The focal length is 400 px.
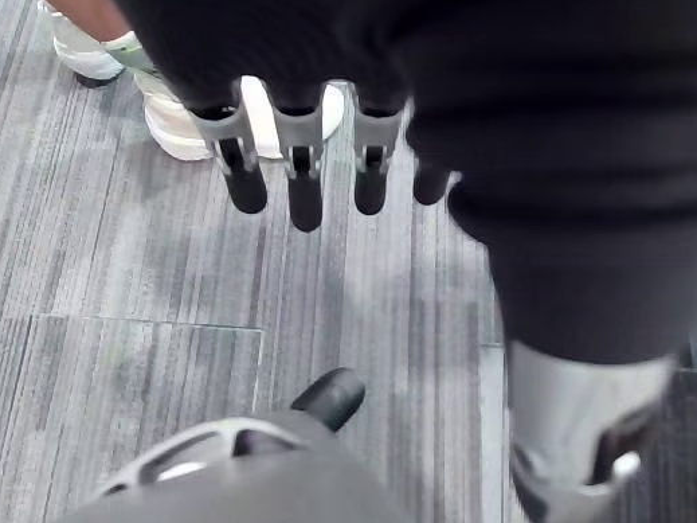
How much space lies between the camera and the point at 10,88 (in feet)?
2.140

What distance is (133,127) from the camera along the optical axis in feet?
2.128

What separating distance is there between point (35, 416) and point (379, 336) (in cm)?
46.0

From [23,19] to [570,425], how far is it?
95.0 centimetres

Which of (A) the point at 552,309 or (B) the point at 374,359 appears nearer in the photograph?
(A) the point at 552,309

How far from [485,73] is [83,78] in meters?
0.794

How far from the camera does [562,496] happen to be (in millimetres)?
81

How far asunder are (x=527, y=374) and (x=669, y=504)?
26.71 inches

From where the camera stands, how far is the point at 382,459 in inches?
20.81

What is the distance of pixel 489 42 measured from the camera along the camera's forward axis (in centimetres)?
5.2

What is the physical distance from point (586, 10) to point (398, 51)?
2.3 centimetres

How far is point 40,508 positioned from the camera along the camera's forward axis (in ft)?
1.593

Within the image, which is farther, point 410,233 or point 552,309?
point 410,233

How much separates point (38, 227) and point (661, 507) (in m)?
0.945

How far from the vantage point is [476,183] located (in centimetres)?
6.3

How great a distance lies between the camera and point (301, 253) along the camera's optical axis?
0.605 meters

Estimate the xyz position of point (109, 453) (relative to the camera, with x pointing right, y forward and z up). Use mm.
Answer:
(-303, 508, -245)

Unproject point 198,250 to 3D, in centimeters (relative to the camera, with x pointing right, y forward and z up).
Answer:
(-21.8, 59.3, 1.4)

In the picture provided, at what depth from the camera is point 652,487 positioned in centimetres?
53.9

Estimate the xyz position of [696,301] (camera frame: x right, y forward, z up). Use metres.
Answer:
(0.053, 0.062, -0.006)

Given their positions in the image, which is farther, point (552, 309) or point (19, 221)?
point (19, 221)
